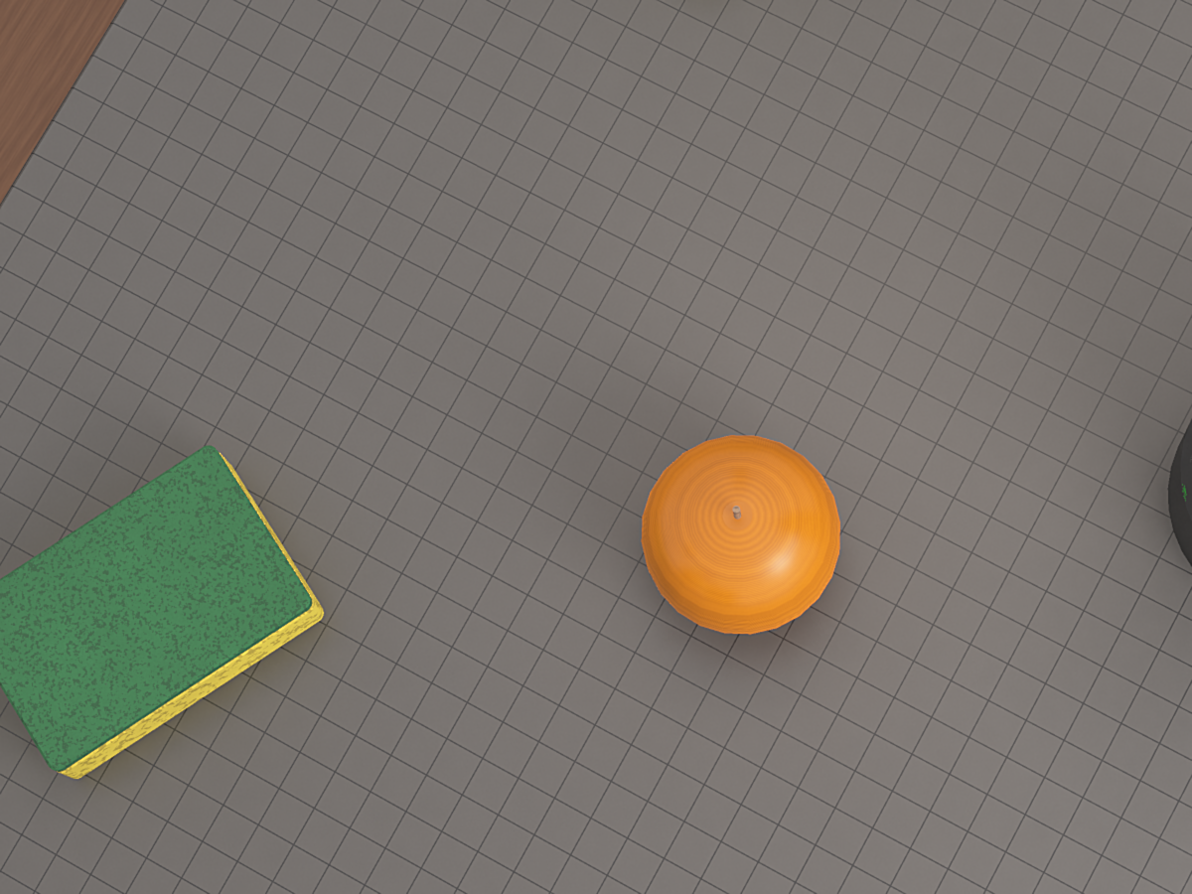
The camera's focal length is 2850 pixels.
[request] The sponge at (145, 613) to the spot at pixel (576, 99), how far? Round it.
[reply] About 25 centimeters.
[request] How far is the sponge at (145, 613) from where the picture was taken? Round it.
[reply] That's 99 centimeters.
[request] Estimate the camera's range to the spot at pixel (781, 476). Round it.
[reply] About 95 centimeters.
[request] So how far is the spot at pixel (80, 537) from the spot at pixel (685, 484)? Round it.
[reply] Estimated: 22 centimeters.
[request] Depth estimate for the spot at pixel (1093, 470), please. Round it.
[reply] About 100 centimeters from the camera.
[request] Give the depth of the spot at pixel (518, 861) relative to the camera. Round it.
[reply] Depth: 99 centimeters.
[request] Roughly how far is the spot at pixel (1093, 470) from the spot at pixel (625, 344) in the actual scene? Round it.
[reply] My estimate is 17 centimeters.
[request] What distance separates the spot at pixel (781, 476) from the spot at pixel (518, 861)? Round it.
[reply] Straight line: 16 centimeters.
